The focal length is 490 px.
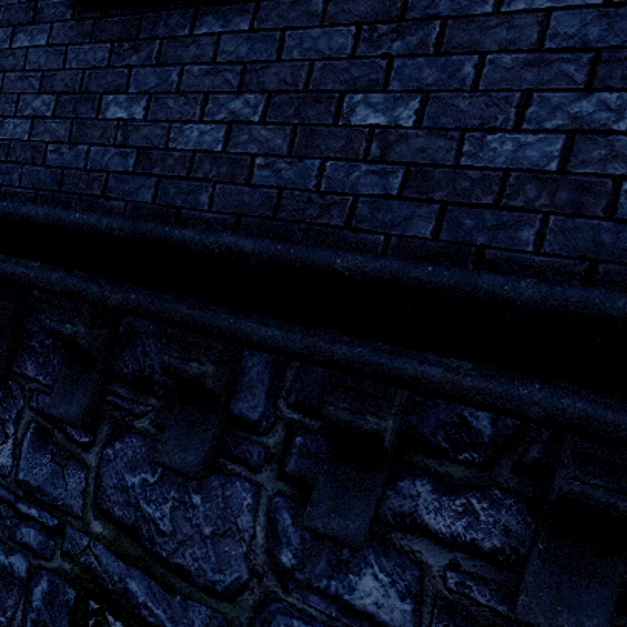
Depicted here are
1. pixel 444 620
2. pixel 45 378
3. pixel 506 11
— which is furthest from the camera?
pixel 45 378

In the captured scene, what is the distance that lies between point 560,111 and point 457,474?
158 centimetres

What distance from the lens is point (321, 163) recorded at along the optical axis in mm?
2366

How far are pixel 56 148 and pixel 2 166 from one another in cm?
51

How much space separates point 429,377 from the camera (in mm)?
2117

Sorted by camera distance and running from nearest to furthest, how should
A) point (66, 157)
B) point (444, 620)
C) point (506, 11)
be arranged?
1. point (506, 11)
2. point (444, 620)
3. point (66, 157)

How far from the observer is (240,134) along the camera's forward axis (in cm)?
255

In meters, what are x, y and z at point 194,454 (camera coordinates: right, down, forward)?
(-0.70, 0.83, 2.73)

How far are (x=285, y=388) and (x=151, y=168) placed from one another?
1.43 meters

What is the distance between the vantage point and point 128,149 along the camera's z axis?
2806mm

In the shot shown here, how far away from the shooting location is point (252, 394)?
9.39 feet

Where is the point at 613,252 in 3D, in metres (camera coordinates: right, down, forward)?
(1.04, -0.20, 1.91)

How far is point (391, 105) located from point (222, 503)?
2.27 m

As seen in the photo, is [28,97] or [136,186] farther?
[28,97]

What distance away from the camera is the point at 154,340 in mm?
3170

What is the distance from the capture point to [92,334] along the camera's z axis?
3.07m

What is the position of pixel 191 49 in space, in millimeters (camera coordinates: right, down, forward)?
(-672, -1382, 2734)

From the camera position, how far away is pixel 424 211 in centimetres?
217

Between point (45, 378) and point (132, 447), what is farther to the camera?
point (45, 378)

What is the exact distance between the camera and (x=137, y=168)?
2.76m

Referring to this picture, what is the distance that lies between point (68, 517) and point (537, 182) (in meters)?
3.46

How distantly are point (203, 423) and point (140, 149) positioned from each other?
62.7 inches

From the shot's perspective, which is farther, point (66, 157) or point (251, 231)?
point (66, 157)
